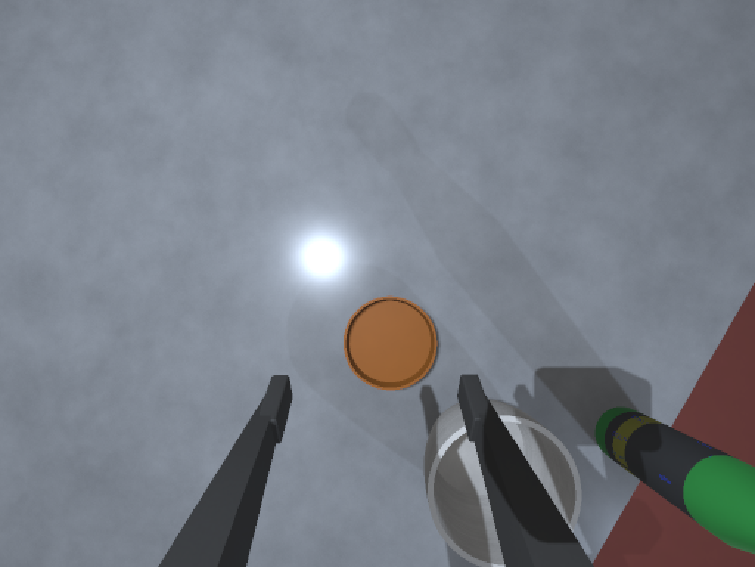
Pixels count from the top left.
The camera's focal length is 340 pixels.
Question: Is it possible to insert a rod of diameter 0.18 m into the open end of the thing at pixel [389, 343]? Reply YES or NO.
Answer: NO.

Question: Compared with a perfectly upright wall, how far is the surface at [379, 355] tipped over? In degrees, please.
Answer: 90 deg.

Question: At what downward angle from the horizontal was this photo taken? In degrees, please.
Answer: 88 deg.

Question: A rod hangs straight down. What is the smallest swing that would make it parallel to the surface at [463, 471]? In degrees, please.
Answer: 90 deg.

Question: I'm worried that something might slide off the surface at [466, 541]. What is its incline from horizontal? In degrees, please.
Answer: 88 deg.

